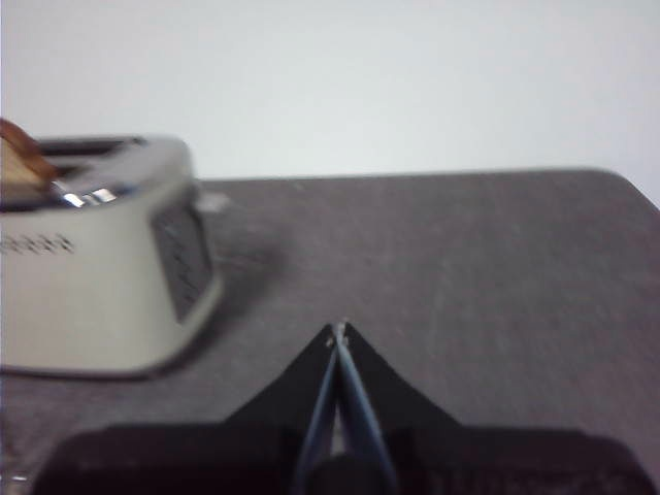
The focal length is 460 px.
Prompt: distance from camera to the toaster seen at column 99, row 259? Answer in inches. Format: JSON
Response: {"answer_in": 13.2}

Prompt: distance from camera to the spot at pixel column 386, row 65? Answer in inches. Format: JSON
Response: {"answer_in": 28.3}

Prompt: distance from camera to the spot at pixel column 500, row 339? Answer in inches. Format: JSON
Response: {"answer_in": 16.6}

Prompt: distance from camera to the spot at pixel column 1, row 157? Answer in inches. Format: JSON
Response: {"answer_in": 13.2}

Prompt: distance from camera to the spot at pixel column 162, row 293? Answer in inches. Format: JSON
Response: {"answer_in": 14.9}

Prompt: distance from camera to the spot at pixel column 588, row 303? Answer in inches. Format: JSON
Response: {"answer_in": 18.0}

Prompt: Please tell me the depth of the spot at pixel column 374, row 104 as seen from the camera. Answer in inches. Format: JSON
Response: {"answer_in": 29.4}

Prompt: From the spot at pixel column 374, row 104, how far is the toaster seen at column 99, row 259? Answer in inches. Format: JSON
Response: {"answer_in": 20.8}

